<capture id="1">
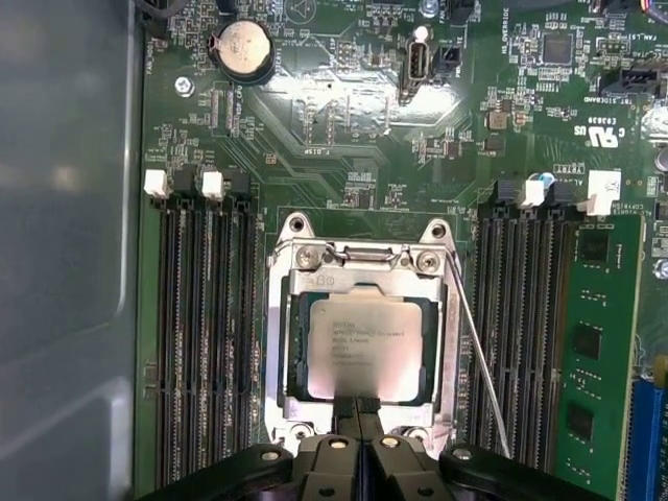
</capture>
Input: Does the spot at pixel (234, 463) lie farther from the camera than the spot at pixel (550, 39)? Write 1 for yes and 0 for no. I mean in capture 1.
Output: 0
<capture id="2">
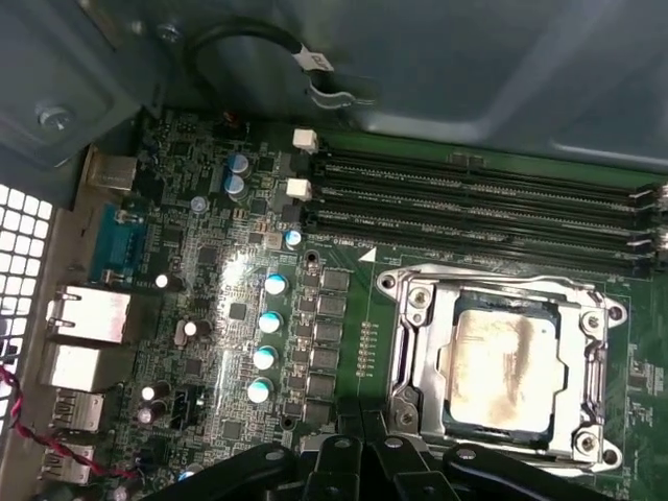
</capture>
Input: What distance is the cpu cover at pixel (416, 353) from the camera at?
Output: 16.1 cm
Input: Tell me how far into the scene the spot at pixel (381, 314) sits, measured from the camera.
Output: 16.8 cm
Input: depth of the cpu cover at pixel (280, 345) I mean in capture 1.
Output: 16.3 cm
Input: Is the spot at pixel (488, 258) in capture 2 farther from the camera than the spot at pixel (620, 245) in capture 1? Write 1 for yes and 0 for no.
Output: 1
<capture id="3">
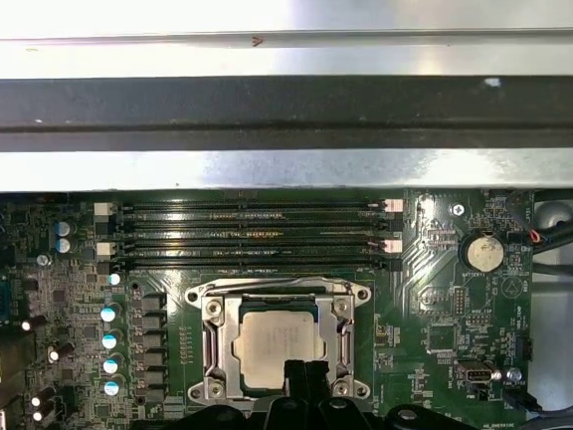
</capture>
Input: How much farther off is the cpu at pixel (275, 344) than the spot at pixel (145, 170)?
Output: 14.4 cm
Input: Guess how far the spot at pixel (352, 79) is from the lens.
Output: 6.6 cm
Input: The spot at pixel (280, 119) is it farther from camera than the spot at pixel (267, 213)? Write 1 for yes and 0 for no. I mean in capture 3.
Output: 0
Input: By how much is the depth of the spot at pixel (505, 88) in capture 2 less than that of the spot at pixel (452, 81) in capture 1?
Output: 2.2 cm
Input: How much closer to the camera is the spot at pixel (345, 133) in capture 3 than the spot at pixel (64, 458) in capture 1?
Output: 6.3 cm
